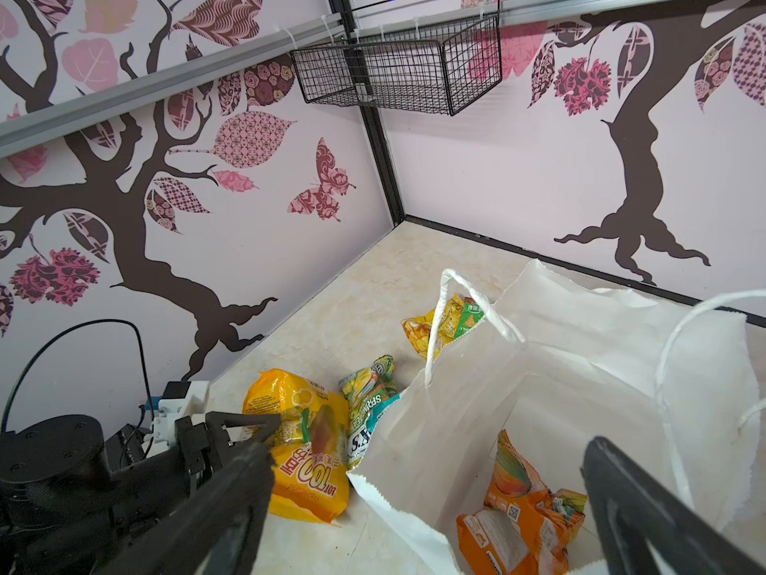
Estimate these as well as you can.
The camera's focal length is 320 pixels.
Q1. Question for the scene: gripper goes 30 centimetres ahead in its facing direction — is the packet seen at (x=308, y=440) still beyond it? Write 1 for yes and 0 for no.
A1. 0

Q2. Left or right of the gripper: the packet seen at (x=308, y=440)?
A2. left

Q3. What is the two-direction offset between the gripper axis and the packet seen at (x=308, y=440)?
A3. left: 14.2 centimetres / down: 26.0 centimetres

